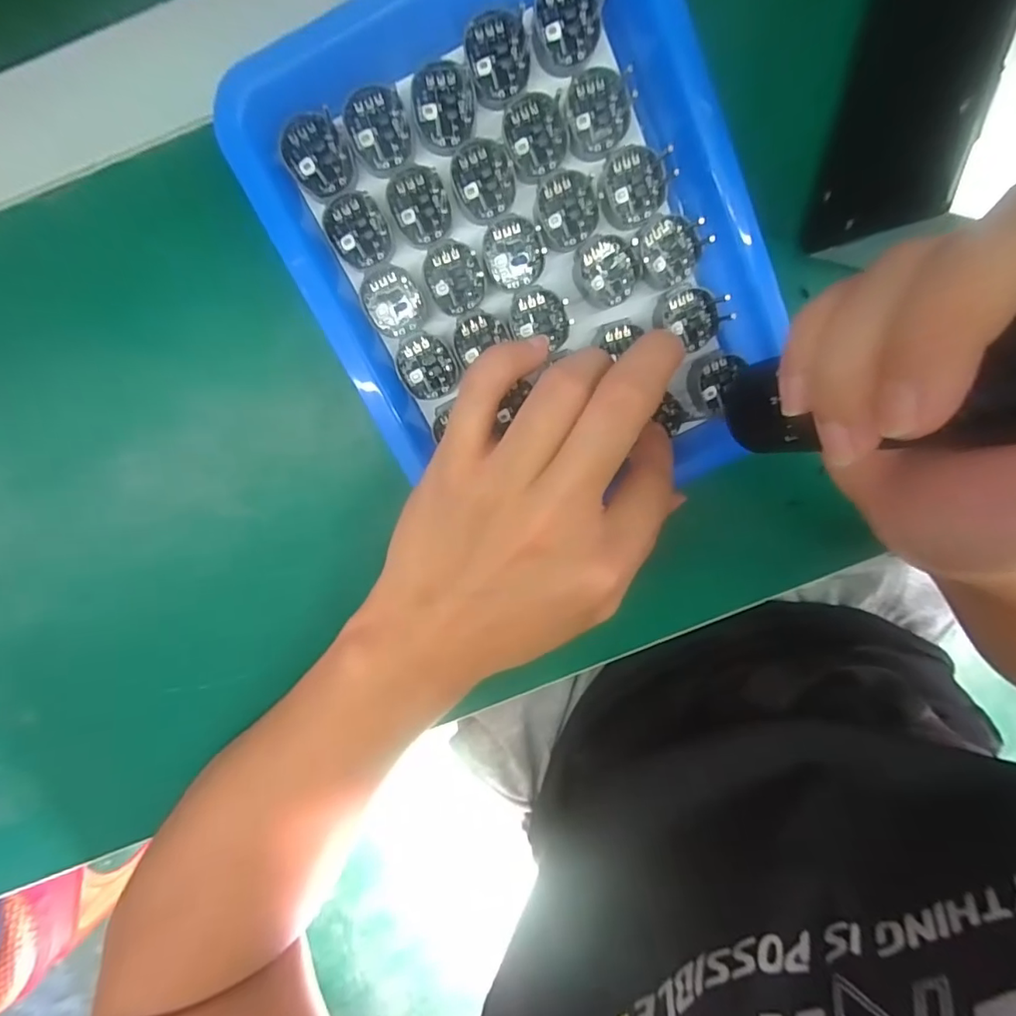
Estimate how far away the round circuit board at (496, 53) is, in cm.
19.9
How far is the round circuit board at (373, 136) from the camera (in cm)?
20.2
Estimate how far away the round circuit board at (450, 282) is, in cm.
21.9
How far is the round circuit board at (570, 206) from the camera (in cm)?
21.5
